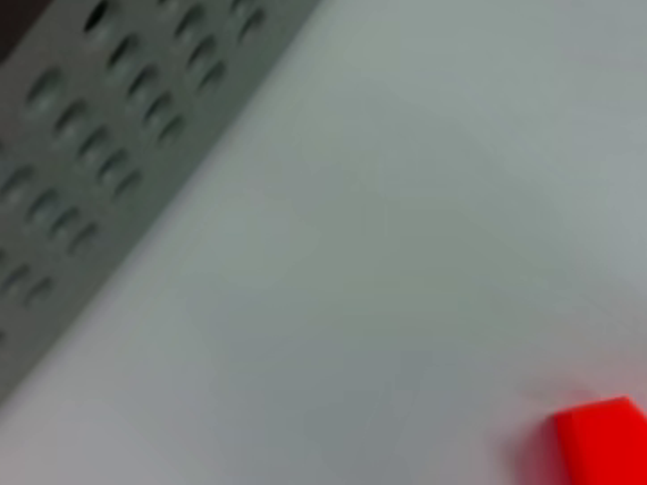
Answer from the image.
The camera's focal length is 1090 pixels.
Prompt: The point at <526, 410> is further than the point at <97, 22> by how much? Answer in cm. Roughly is fine.
Response: around 7cm

Prompt: The point at <401, 217> is further than the point at <2, 120> by how much? Answer in cm. Roughly is fine.
Response: around 8cm

Prompt: Tell me the distance from the viewpoint to the point at <583, 387>. Answer in cm. Roughly is fine.
Response: around 19cm

Prompt: Estimate, in the real 3D scene, the distance from the point at <583, 387> to the point at <2, 120>. Answer in cm. Roughly is fine.
Response: around 12cm

Prompt: Estimate the distance from the camera to the point at <342, 484>. Answer in cm. Roughly is fine.
Response: around 19cm

Prompt: Depth reading at the point at <626, 126>? Answer in cm. Roughly is fine.
Response: around 20cm

Prompt: Can you estimate how far the point at <401, 217> is from the point at <342, 484>? Answer in cm. Roughly is fine.
Response: around 5cm

